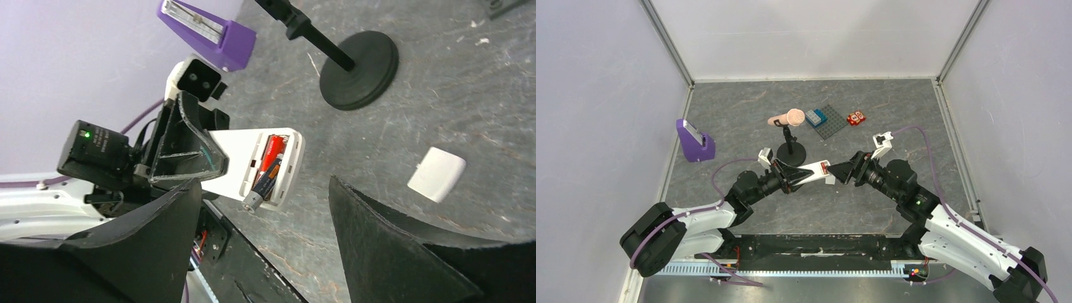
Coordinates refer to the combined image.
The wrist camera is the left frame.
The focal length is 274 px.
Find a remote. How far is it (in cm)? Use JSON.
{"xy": [240, 158], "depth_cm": 19.9}
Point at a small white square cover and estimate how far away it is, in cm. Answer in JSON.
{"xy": [437, 174], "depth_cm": 27.1}
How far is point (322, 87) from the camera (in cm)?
40.5
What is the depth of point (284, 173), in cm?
17.7
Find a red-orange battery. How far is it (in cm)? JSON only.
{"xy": [274, 146], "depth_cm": 18.6}
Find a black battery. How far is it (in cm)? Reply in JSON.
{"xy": [266, 182], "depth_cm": 17.1}
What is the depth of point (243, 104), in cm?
58.2
